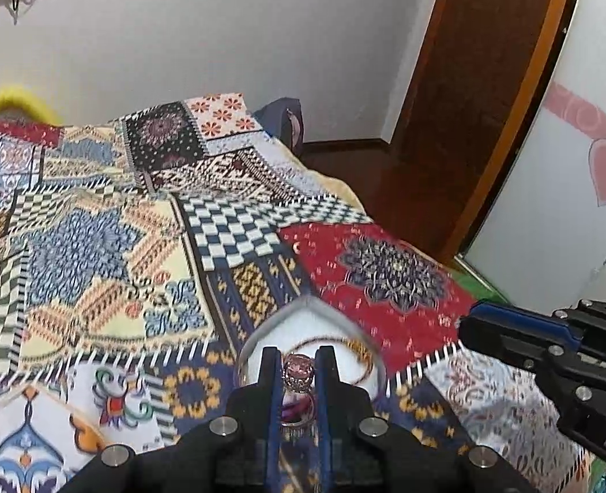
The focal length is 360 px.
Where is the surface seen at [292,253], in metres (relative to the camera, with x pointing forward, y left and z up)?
(0.344, 0.011, -0.007)

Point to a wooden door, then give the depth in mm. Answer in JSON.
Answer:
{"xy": [490, 41], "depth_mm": 1419}

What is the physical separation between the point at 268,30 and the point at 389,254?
1382mm

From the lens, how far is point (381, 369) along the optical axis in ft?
0.730

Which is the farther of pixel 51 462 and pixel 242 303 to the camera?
pixel 242 303

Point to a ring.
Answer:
[298, 388]

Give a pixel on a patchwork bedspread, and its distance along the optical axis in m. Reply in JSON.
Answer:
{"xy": [98, 255], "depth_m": 0.280}

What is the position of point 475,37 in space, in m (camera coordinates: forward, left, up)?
(1.483, -0.908, 1.124)

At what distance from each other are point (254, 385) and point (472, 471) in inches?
2.45

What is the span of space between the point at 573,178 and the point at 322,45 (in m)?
1.272

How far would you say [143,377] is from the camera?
223mm

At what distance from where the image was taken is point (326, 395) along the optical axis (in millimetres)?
89

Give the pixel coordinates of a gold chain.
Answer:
(357,344)

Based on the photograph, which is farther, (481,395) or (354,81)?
(354,81)

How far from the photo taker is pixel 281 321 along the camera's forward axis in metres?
0.256

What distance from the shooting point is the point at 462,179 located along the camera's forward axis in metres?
1.779

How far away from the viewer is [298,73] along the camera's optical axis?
1584mm

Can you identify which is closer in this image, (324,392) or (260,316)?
(324,392)

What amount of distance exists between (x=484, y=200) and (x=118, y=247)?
1.167m

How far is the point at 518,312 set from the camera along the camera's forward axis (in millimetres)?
145

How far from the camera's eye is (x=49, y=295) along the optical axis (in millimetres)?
249
